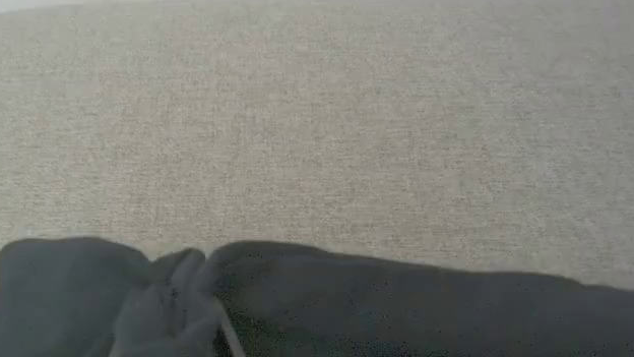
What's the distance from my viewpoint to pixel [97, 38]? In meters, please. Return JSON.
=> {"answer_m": 0.311}
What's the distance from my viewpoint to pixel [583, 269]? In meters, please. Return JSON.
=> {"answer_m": 0.206}
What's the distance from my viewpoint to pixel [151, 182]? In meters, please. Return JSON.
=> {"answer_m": 0.224}
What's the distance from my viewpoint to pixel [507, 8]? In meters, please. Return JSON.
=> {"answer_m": 0.351}
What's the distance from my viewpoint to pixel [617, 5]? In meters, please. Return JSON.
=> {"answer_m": 0.364}
